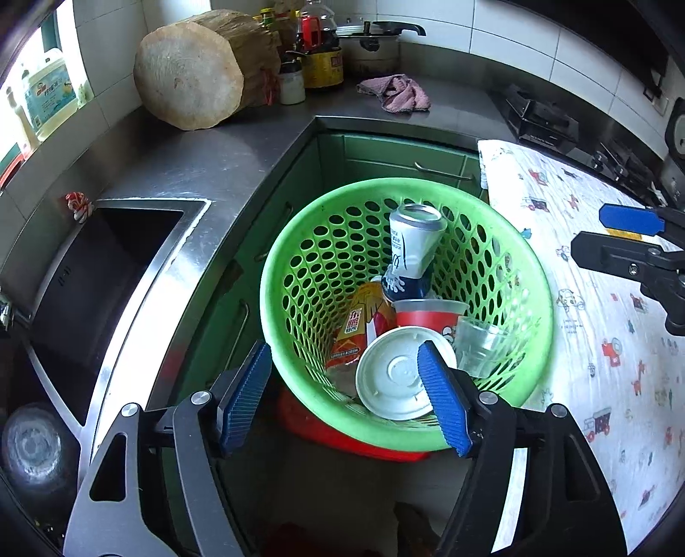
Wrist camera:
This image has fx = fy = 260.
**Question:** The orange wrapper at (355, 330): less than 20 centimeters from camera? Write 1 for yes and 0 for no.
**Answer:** 0

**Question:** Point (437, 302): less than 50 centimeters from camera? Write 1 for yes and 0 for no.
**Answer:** 1

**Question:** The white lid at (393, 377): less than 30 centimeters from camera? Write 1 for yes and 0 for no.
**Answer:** 1

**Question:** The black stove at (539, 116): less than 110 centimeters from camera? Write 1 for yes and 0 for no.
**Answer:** 1

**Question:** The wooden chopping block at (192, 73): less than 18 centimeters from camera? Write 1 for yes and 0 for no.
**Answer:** 0

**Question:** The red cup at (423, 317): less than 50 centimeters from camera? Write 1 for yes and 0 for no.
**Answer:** 1

